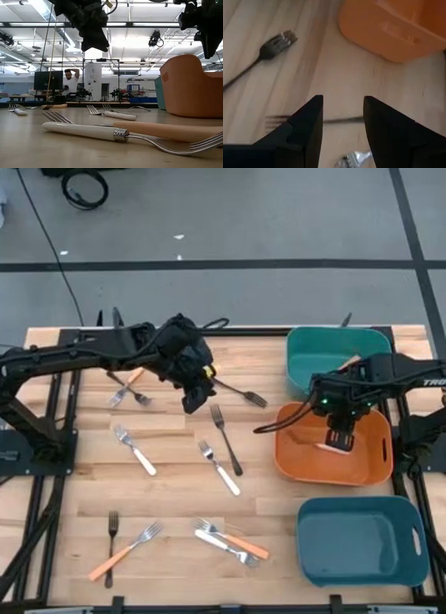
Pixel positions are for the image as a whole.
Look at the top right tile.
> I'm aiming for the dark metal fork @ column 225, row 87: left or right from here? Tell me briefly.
Left, as far as I can tell.
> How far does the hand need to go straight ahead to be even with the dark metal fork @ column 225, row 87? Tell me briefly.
That'd be 15.0 centimetres.
